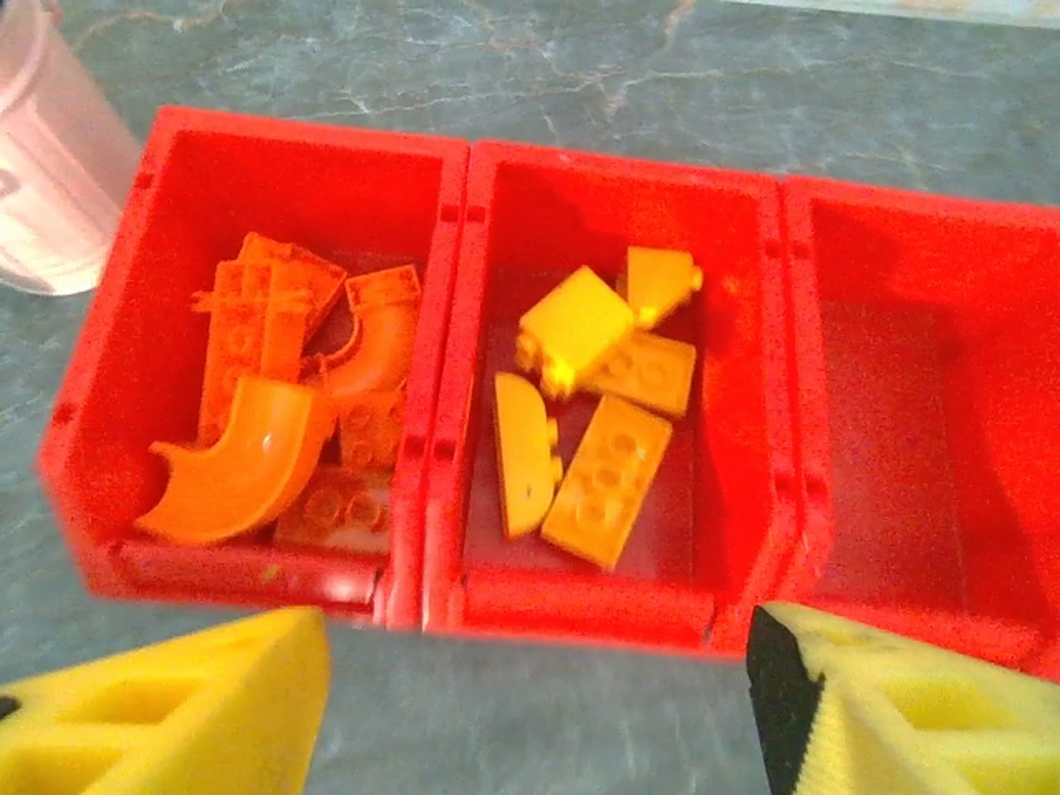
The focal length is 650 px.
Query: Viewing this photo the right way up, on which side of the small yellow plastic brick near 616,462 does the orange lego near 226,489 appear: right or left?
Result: left
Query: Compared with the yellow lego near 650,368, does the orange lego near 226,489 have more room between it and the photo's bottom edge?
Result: no
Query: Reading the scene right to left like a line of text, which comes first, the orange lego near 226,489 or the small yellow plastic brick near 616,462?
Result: the small yellow plastic brick
